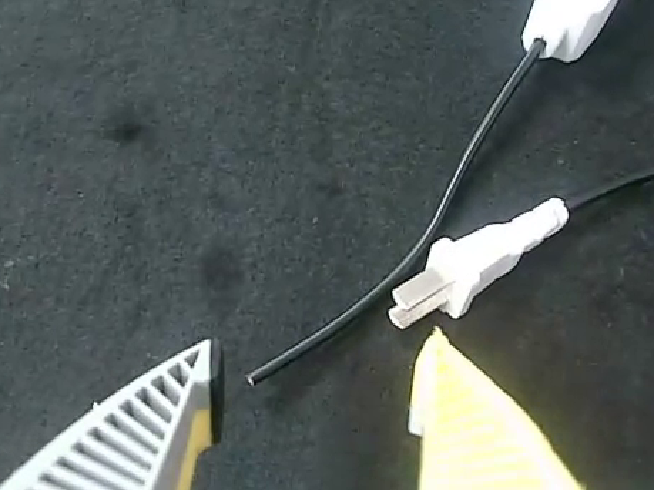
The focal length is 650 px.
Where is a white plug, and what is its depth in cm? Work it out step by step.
Pixel: (463, 265)
Edges: (396, 324), (522, 213)
Span in pixels = sqrt((522 - 396)**2 + (324 - 213)**2) = 168 px
Physical span ~ 4.5 cm
Depth = focal length * physical span / span in pixels = 650 * 4.5 / 168 = 17.4 cm
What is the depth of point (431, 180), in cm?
19.0
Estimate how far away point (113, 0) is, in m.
0.24
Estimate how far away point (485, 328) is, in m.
0.17
